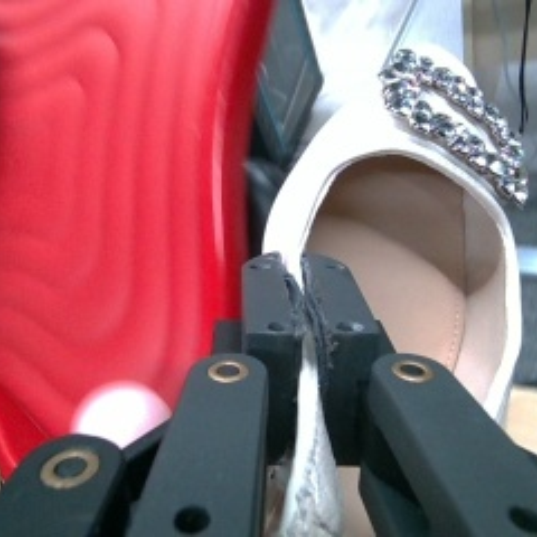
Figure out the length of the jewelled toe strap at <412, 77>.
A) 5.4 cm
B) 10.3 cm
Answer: A
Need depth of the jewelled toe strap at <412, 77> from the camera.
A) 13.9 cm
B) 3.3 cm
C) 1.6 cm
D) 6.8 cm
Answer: A
